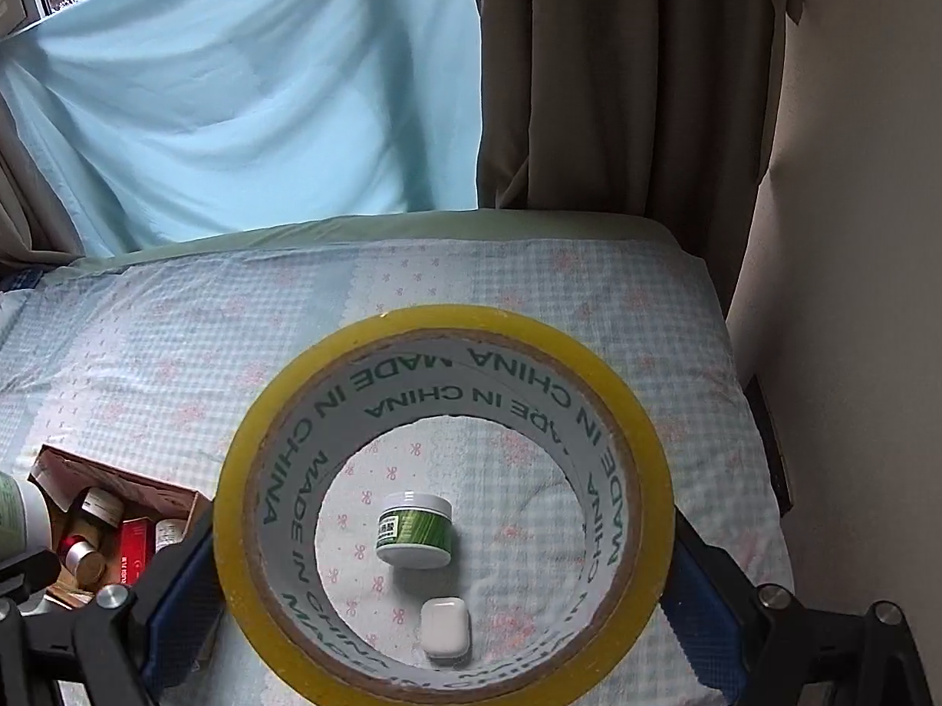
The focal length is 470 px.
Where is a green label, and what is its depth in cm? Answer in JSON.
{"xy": [403, 524], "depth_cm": 39.6}
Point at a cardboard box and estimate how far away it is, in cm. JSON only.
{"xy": [57, 472], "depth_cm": 47.5}
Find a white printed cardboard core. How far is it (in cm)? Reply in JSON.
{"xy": [416, 375], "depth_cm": 11.6}
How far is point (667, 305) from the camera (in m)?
0.58
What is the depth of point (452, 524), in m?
0.45
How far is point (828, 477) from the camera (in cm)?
45.2
